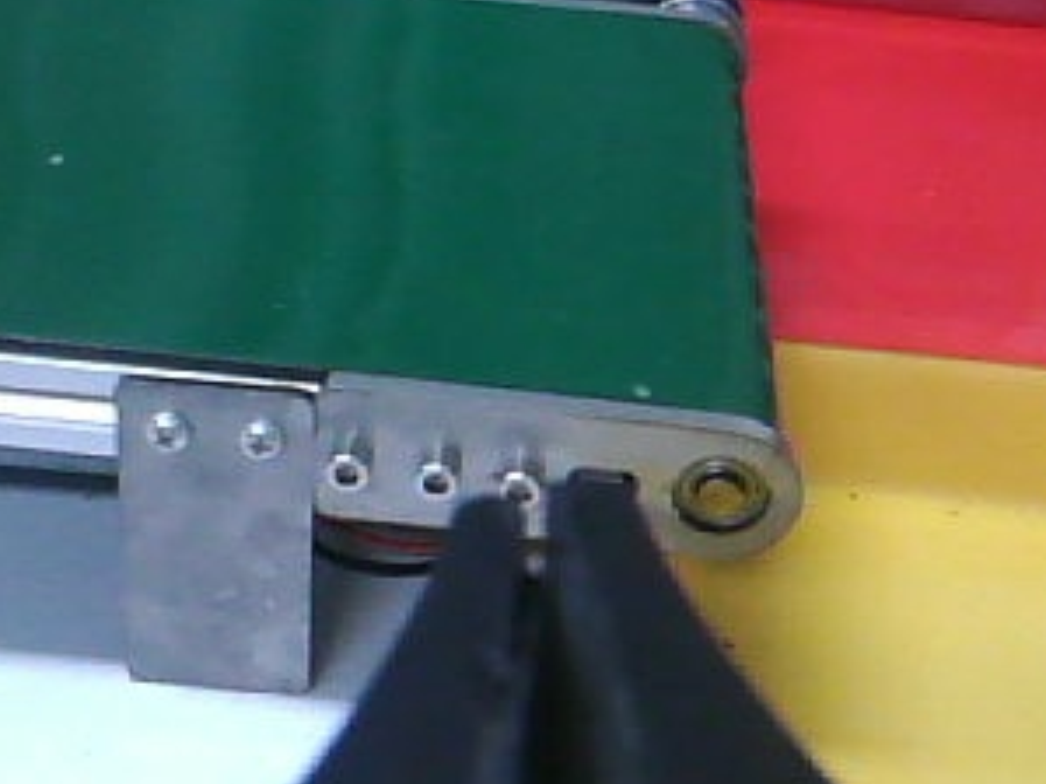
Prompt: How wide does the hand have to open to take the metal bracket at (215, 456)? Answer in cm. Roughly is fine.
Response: Approximately 3 centimeters.

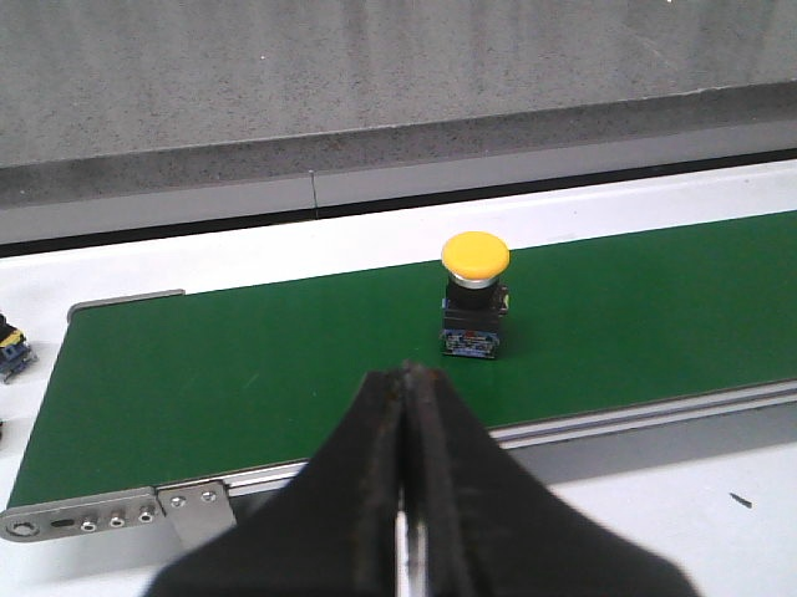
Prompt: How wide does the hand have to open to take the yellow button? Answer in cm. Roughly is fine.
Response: Approximately 4 centimeters.

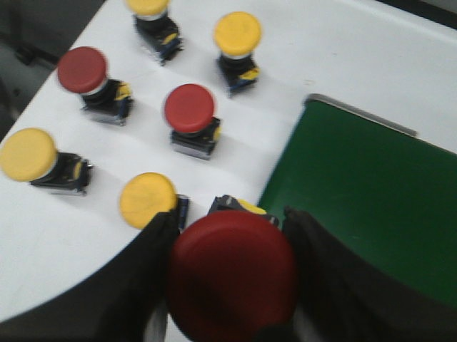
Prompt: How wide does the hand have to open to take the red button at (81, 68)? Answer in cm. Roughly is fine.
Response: Approximately 4 centimeters.

